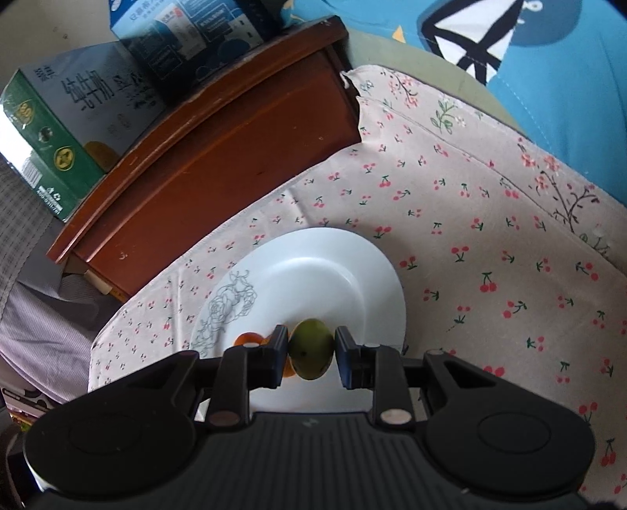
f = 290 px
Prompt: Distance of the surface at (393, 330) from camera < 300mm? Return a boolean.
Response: true

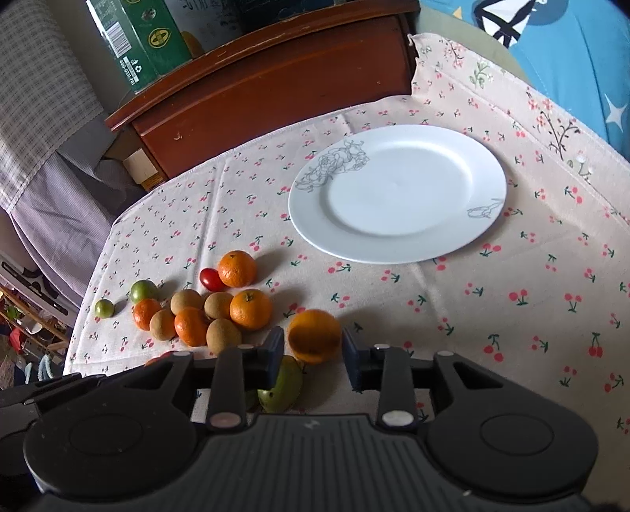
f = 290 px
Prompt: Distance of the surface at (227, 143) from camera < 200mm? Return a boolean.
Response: false

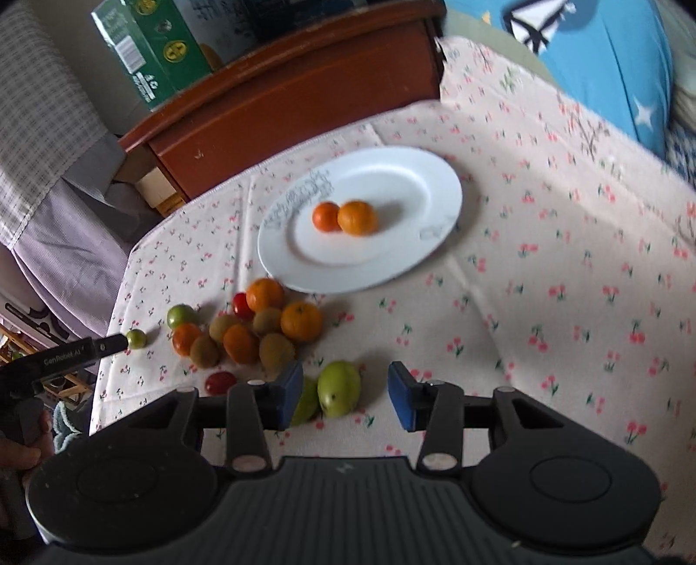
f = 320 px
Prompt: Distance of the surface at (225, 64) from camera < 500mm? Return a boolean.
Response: true

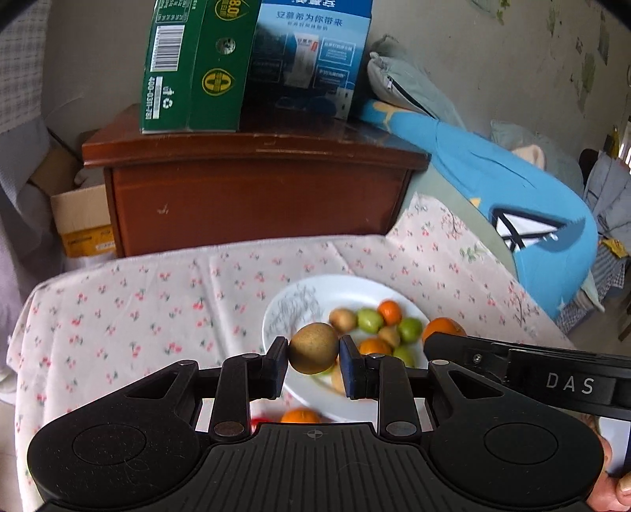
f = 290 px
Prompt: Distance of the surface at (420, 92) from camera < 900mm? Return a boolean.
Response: true

